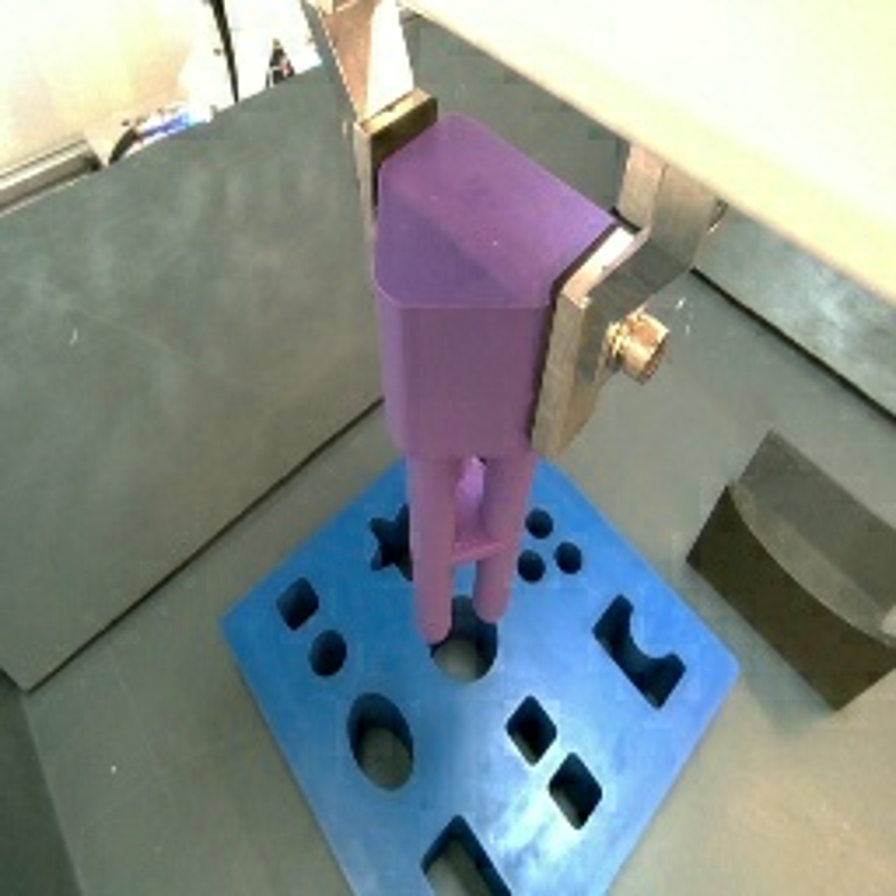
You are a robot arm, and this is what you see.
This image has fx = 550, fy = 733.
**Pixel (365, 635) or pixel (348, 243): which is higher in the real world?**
pixel (348, 243)

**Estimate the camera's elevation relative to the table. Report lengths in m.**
0.369

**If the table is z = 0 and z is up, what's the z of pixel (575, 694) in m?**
0.049

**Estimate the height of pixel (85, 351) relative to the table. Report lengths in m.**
0.110

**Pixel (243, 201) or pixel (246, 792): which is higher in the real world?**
pixel (243, 201)

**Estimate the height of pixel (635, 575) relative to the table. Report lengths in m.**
0.049

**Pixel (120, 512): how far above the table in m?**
0.045

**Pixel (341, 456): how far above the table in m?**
0.000

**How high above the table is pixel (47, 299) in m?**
0.136

